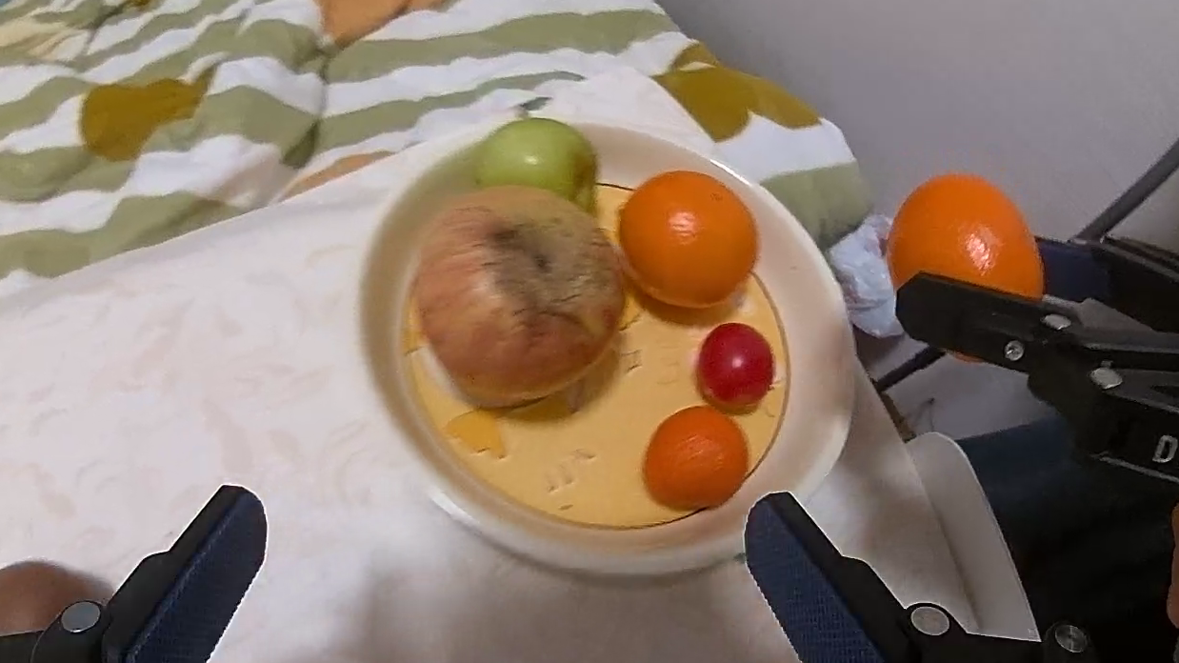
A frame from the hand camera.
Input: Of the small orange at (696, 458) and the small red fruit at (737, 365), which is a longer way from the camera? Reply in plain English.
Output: Between the small orange at (696, 458) and the small red fruit at (737, 365), the one lying at greater depth is the small red fruit.
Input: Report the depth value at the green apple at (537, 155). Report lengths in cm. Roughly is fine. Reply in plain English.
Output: The green apple at (537, 155) sits 22 cm from the camera.
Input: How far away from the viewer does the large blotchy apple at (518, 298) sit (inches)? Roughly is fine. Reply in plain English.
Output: From the lens, the large blotchy apple at (518, 298) is about 7 in away.
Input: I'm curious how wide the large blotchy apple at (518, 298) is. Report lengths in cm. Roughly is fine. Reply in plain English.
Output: A grasp on the large blotchy apple at (518, 298) requires a jaw opening of about 7 cm.
